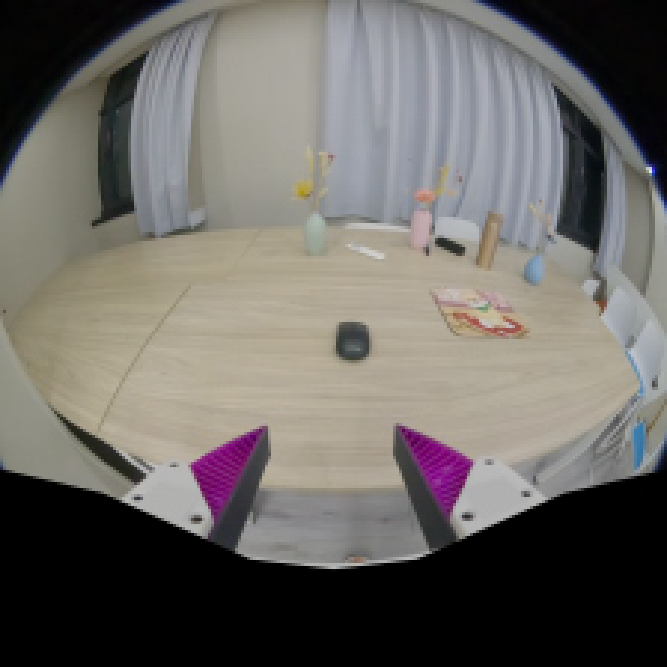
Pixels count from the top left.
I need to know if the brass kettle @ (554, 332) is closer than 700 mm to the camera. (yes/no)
There isn't a brass kettle in this view.

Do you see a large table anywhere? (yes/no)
yes

